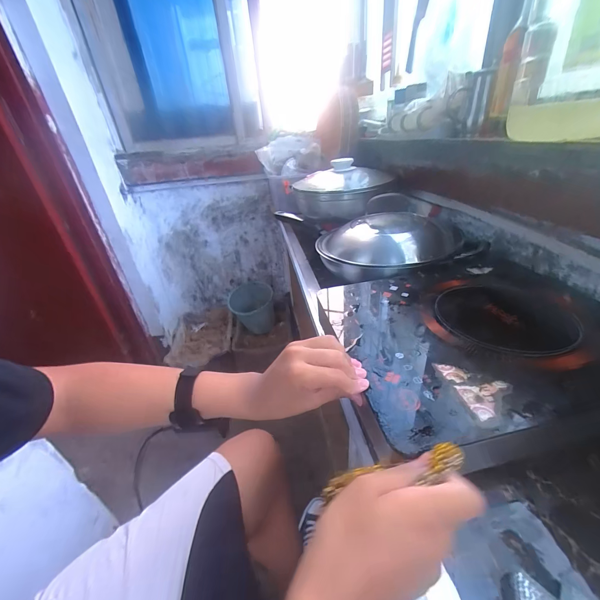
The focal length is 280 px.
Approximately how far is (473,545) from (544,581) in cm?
4.8

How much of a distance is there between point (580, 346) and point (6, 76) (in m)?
1.711

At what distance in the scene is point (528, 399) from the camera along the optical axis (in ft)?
0.940

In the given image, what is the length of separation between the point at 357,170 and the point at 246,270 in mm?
1035

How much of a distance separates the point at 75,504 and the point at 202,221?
4.208 ft

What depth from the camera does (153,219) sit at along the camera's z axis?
1.576m

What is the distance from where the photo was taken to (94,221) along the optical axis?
1.239 metres

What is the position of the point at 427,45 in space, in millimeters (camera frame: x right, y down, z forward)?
(373, -744, 830)

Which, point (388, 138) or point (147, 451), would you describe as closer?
point (388, 138)

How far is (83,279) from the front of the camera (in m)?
1.322

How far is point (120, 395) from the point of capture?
0.340 m

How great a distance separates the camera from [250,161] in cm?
136.1

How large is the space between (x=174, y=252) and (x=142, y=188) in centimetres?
35.3

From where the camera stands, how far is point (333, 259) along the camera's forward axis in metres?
0.625

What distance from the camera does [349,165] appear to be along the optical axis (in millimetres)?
880

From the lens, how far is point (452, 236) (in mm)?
653

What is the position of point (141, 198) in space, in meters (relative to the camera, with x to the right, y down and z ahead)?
(-0.844, -0.537, 1.509)

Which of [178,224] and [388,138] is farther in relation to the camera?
[178,224]

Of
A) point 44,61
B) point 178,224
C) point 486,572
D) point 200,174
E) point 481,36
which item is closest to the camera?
point 486,572

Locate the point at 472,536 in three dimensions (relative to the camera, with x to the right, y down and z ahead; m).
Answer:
(0.157, 0.216, 0.259)

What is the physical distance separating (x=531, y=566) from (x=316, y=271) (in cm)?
64.7

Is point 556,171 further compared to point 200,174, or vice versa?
point 200,174

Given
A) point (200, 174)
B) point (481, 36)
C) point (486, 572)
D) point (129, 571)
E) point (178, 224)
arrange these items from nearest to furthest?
point (486, 572) → point (129, 571) → point (481, 36) → point (200, 174) → point (178, 224)
